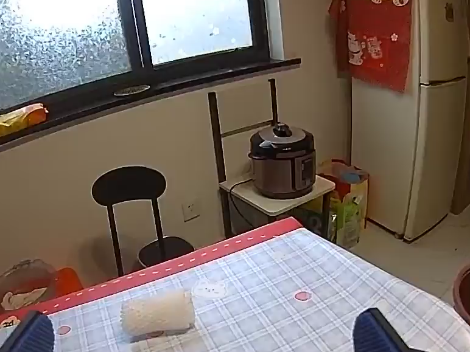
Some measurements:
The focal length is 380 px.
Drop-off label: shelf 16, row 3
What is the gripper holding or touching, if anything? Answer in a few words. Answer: Nothing
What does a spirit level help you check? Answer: It helps you check whether a surface is level or upright.
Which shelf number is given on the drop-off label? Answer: The label gives shelf 16.
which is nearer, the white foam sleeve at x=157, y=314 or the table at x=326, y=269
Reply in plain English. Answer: Between the white foam sleeve at x=157, y=314 and the table at x=326, y=269, the one closer to the camera is the white foam sleeve.
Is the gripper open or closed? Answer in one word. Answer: Open
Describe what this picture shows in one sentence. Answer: A table with a checked, red-bordered cloth and a pale rolled item on it stands in a room with a black-framed window, a chair, an electric cooker and a refrigerator.
